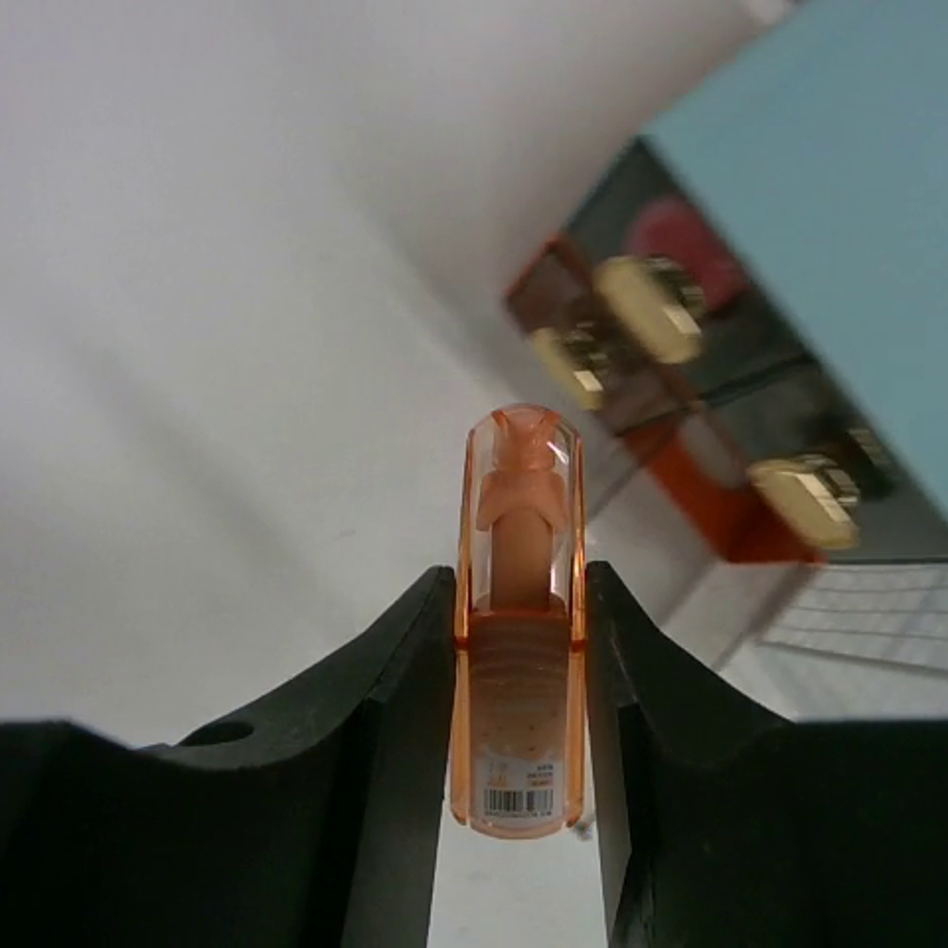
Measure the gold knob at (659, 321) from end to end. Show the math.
Physical size ≈ 4.0 cm
Edges: (604, 263), (692, 356)
Apparent size = sqrt((692 - 604)^2 + (356 - 263)^2) = 128 px
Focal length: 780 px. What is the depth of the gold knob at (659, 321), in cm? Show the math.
Distance = focal length * physical size / apparent size = 780 * 4.0 / 128 = 24.4 cm
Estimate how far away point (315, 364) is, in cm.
31.8
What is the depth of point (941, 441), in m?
0.23
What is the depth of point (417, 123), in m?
0.34
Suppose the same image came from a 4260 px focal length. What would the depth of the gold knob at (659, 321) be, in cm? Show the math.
Distance = focal length * physical size / apparent size = 4260 * 4.0 / 128 = 133.1 cm
